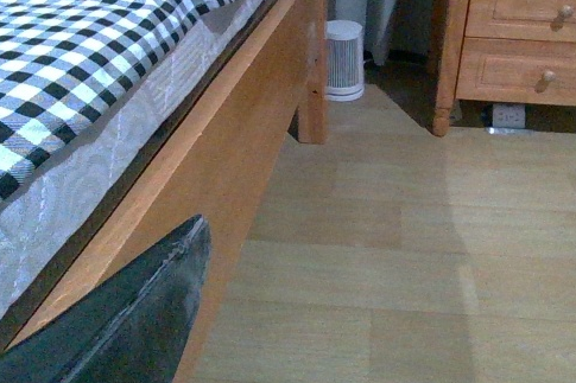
Q: How far is the fingertip position from the black-and-white checked sheet at pixel (83, 1)?
[A] 7.5 inches [B] 13.9 inches
A: [B]
